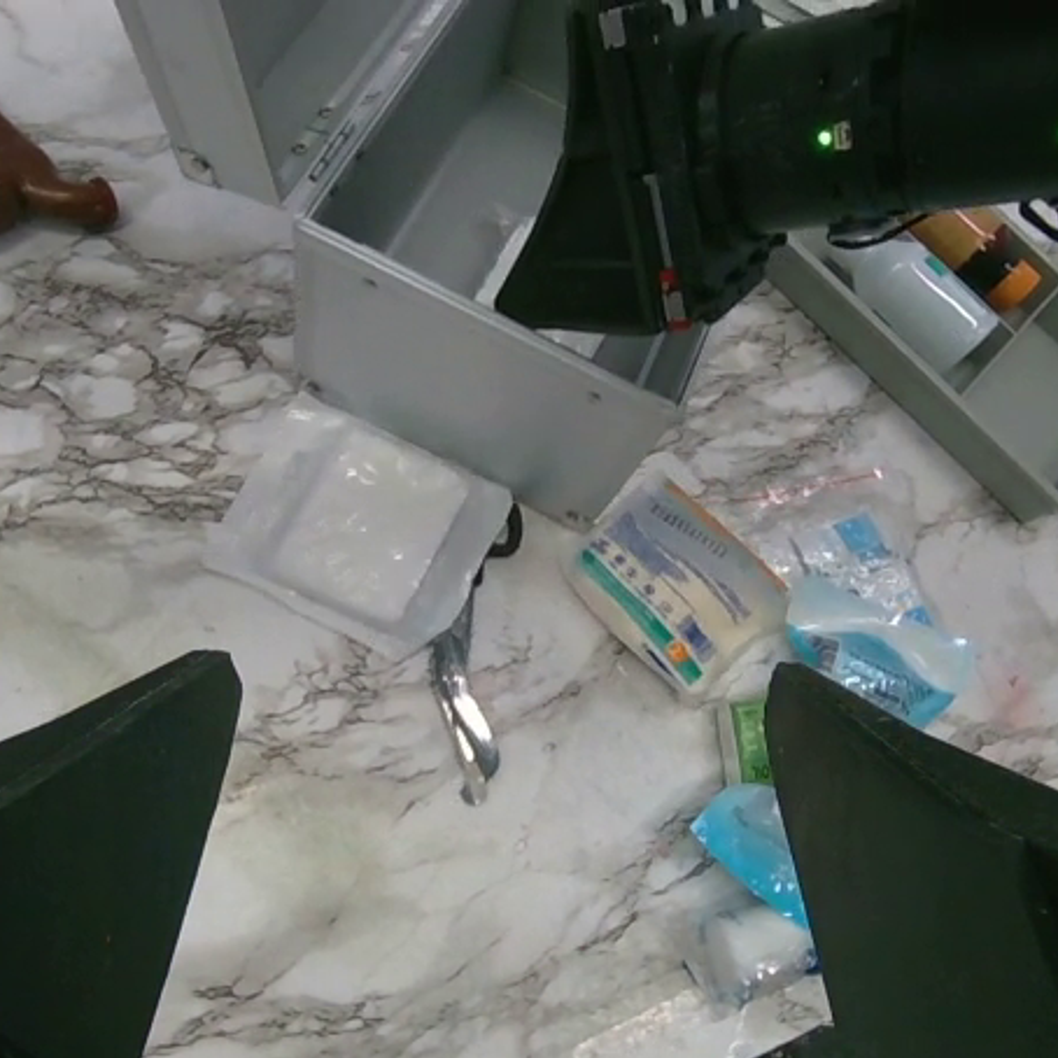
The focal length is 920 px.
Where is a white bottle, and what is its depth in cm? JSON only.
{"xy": [900, 278], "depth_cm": 50.1}
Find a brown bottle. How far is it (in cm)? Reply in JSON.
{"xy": [968, 238], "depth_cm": 52.4}
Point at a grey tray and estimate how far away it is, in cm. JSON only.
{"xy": [1040, 413], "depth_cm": 54.4}
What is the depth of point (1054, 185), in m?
0.229
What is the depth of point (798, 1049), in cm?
39.1
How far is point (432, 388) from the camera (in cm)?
38.3
